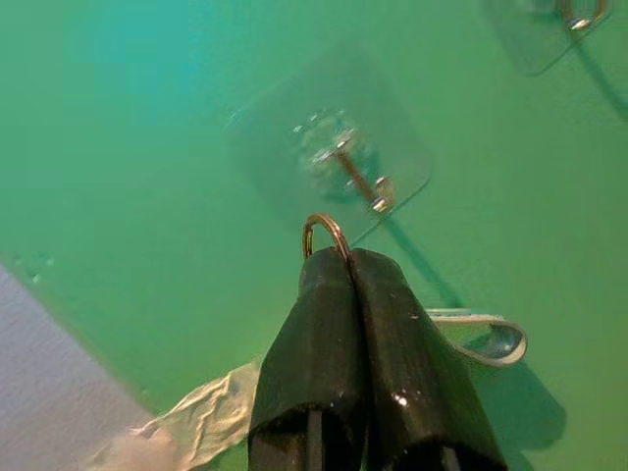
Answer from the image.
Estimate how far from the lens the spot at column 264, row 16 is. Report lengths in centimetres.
13.4
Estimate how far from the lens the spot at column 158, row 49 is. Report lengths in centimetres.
12.9
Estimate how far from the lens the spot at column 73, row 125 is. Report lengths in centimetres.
12.6
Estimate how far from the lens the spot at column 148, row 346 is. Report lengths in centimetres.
13.7
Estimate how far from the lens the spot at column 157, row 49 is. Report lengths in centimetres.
12.9
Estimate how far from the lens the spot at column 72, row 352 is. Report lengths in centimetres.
13.6
